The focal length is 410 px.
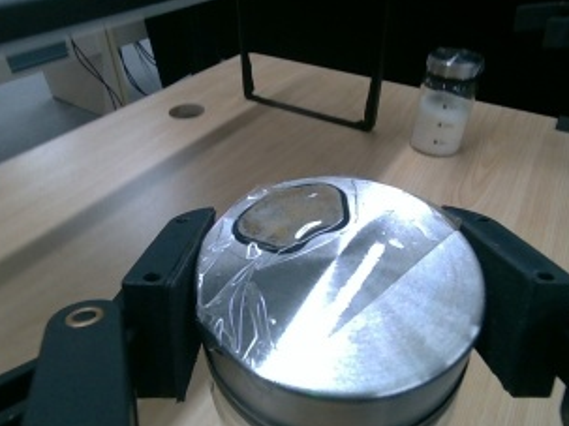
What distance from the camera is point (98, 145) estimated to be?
65.8 centimetres

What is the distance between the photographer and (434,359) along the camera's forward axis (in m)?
0.065

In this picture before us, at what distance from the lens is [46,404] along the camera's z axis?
0.162 ft

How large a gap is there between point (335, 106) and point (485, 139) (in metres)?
0.271

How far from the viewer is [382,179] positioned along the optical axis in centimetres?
58.3

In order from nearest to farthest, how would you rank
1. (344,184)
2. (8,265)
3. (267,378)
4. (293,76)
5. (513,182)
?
(267,378), (344,184), (8,265), (513,182), (293,76)

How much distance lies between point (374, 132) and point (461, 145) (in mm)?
140

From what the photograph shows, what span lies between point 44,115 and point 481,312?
246.0cm

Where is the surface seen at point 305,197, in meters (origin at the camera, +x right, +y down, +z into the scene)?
(0.005, -0.003, 0.094)

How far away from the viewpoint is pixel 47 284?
0.423 meters

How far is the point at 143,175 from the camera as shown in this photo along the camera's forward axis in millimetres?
588

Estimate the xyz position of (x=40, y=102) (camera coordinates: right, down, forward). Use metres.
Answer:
(-1.344, -0.611, 2.228)

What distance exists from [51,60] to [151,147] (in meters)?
1.354

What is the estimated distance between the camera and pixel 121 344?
0.198 feet

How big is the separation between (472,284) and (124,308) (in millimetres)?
63

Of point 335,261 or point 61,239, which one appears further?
point 61,239

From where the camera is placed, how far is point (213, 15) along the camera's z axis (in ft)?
5.362

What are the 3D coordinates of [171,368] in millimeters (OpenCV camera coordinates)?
(-20, 28, 73)

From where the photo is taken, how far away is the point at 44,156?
628 mm

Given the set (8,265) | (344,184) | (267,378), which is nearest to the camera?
(267,378)

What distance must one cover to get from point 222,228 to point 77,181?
56.3 centimetres

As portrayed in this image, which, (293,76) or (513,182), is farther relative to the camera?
(293,76)
